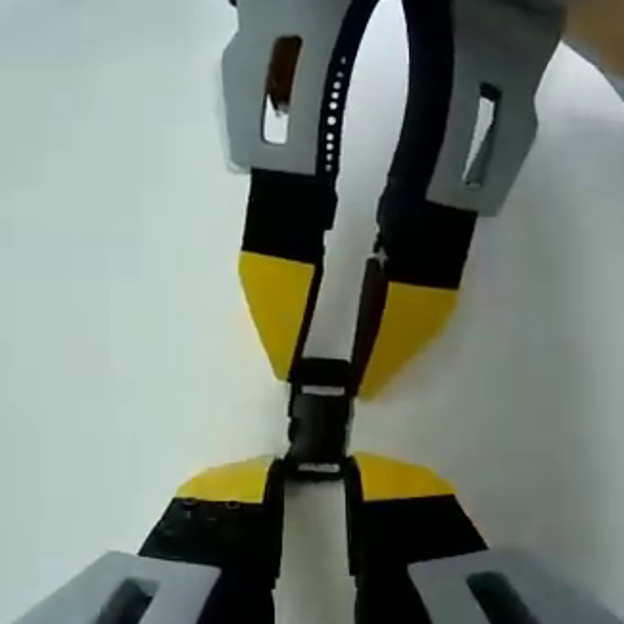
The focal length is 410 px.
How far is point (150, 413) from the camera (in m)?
0.13
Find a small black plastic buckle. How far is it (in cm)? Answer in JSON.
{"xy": [319, 400], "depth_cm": 12.4}
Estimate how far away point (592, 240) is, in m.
0.17
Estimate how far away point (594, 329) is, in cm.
14.5
